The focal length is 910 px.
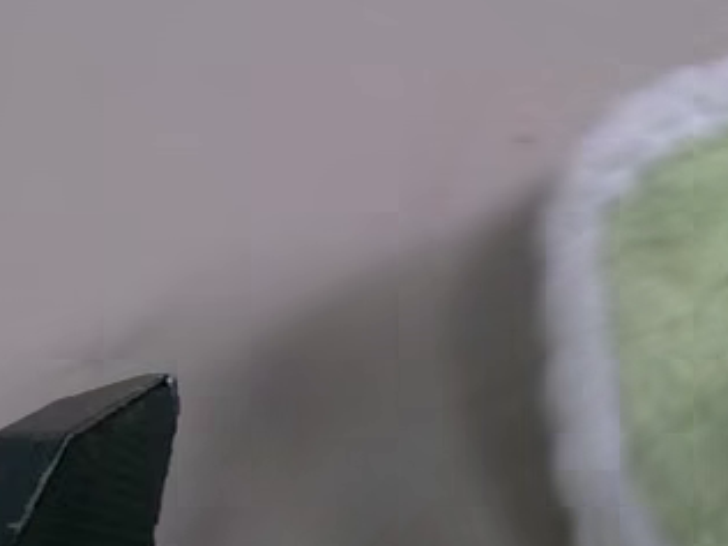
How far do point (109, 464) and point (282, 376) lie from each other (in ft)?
0.20

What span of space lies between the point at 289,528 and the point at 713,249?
0.08 meters

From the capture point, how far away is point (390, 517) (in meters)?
0.12

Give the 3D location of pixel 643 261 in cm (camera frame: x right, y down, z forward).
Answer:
(4.4, -0.2, 14.3)

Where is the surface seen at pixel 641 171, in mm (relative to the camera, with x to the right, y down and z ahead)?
(47, -17, 154)

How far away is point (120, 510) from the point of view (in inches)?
3.34

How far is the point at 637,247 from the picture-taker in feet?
0.47

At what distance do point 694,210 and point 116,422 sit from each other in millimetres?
101

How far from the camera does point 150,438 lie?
96 mm

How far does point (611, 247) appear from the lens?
14.6 centimetres

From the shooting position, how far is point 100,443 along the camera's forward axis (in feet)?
0.27

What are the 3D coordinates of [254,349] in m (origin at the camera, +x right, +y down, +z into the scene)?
(-0.018, 0.013, 0.148)

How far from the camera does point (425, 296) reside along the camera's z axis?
149 mm

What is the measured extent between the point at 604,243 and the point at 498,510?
0.05 meters

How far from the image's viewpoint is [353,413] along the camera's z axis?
137 millimetres

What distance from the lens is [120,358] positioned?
0.15 metres
